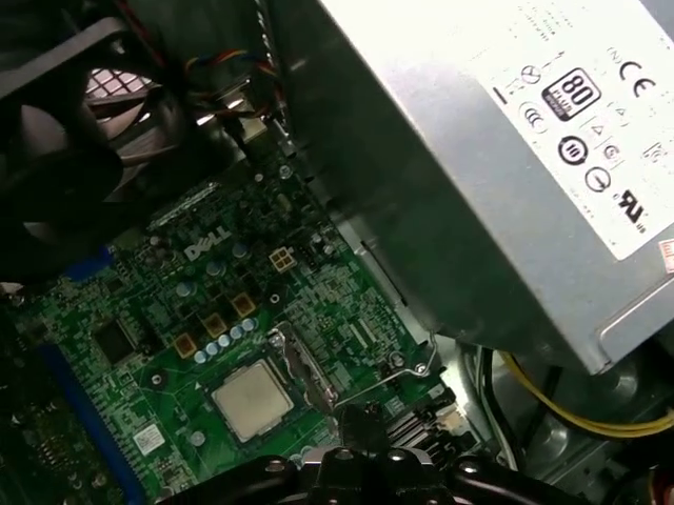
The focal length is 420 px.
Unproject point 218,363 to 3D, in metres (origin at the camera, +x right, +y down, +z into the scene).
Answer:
(-0.063, 0.056, 0.221)

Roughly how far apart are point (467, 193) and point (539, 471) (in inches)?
8.26

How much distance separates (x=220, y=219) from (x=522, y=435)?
8.14 inches

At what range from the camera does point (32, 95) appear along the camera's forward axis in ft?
0.315

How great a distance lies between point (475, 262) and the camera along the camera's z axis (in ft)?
0.349

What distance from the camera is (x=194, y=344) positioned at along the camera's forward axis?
220 millimetres

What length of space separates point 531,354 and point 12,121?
155mm

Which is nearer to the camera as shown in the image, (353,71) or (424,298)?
(353,71)

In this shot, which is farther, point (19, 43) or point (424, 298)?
point (424, 298)

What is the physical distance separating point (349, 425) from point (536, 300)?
75 mm

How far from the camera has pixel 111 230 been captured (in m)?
0.176

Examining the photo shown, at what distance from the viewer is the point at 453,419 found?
0.203m

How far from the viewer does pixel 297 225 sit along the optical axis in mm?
231

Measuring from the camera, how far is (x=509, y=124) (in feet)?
0.299

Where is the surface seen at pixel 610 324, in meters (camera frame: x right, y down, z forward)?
(0.057, 0.014, 0.087)

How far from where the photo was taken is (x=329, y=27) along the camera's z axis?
0.098 m

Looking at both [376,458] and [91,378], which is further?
[91,378]

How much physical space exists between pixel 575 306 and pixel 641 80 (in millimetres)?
54

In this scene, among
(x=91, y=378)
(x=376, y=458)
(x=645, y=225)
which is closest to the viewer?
(x=645, y=225)

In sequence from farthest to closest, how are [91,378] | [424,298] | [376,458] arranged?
1. [91,378]
2. [424,298]
3. [376,458]

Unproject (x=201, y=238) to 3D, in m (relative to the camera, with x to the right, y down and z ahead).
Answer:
(-0.075, -0.011, 0.229)

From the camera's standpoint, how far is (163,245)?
0.228 metres

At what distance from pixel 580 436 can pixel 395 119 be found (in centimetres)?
22.5
